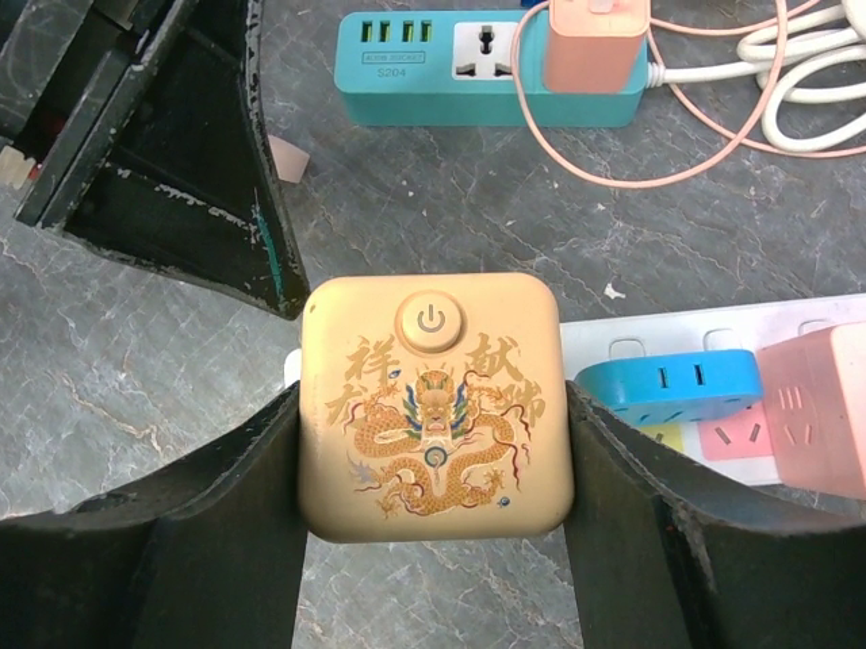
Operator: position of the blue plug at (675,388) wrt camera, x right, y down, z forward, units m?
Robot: (0.079, 0.021, 0.199)
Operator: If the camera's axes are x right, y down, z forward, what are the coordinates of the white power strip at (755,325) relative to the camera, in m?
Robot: (0.138, -0.001, 0.257)
